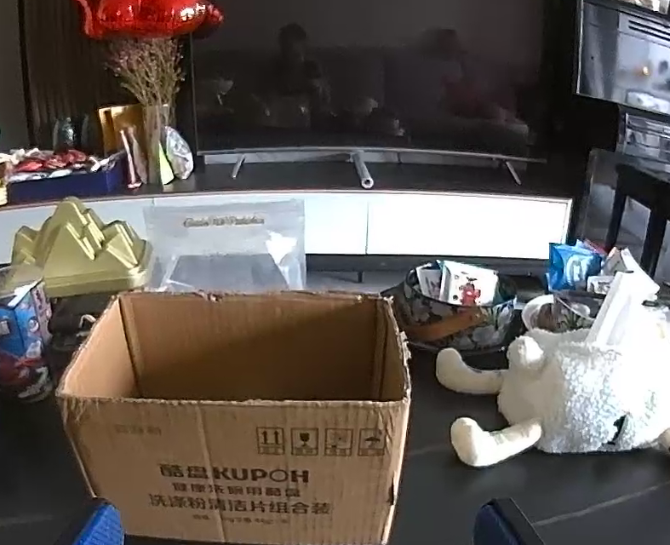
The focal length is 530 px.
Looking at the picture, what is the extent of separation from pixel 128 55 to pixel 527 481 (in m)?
1.63

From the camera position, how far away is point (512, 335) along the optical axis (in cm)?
65.2

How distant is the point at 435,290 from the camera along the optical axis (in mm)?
657

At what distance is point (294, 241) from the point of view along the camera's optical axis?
65.0cm

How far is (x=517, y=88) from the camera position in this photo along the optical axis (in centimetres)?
170.9

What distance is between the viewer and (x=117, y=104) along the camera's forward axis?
170.9 cm

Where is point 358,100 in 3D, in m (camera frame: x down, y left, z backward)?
(-0.588, -0.086, -1.719)

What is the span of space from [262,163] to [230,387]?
144.6 cm

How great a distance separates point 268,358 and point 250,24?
1.46 meters

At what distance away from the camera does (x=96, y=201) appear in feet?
4.85

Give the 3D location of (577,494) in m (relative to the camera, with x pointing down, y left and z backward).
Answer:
(0.198, -0.232, -0.422)

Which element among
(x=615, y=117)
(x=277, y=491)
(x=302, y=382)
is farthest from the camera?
(x=615, y=117)

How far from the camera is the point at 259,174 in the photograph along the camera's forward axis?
1.67 meters

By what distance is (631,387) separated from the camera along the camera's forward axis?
0.45 m

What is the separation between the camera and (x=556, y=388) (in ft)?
1.49

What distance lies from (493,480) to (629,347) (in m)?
0.20

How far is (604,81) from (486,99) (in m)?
0.43

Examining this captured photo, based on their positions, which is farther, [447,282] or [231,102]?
[231,102]

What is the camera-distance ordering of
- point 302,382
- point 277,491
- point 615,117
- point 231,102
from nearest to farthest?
point 277,491, point 302,382, point 615,117, point 231,102

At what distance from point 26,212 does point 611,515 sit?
1697 millimetres

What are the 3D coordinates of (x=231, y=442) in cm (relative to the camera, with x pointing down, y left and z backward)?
(10.7, 6.5, -31.5)

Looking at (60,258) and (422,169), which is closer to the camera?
(60,258)
